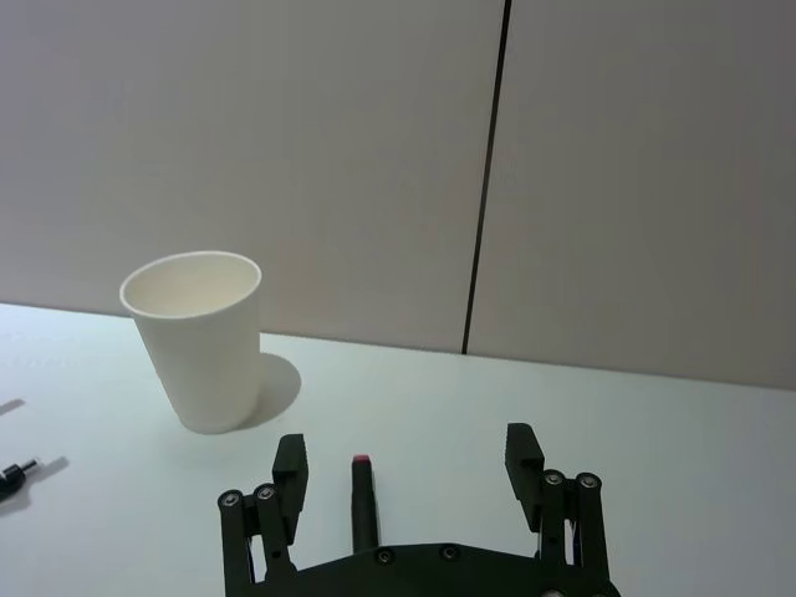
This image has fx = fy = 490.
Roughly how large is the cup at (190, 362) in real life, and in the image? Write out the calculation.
Real size: about 12.8 cm
Endpoints: (190, 253), (190, 428)
Apparent size = 428 - 253 = 175 px
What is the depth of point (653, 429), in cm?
37.1
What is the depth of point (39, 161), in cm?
40.1
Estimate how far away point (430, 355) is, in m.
0.438
